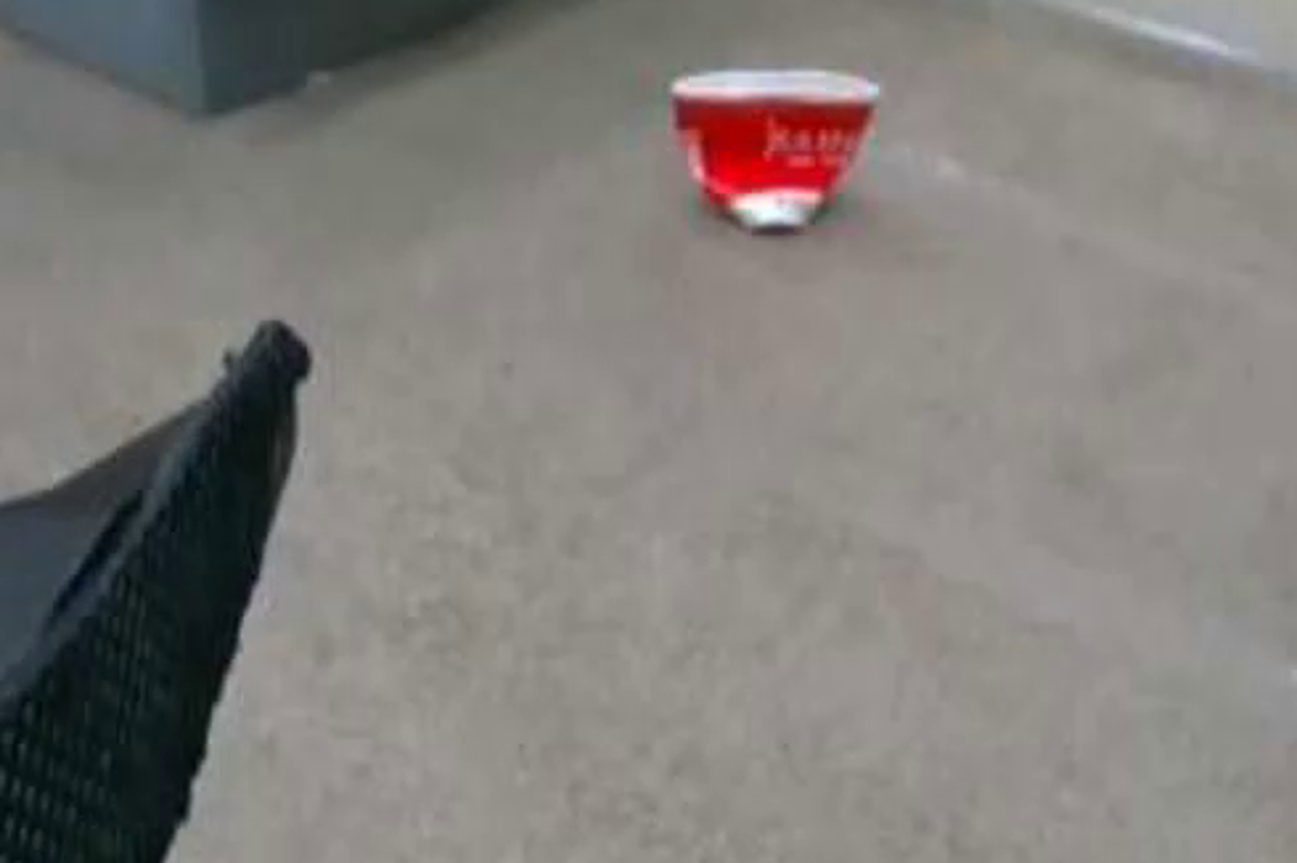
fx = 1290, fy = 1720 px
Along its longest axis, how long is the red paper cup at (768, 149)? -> 133 millimeters
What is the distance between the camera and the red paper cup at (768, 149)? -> 974 millimeters
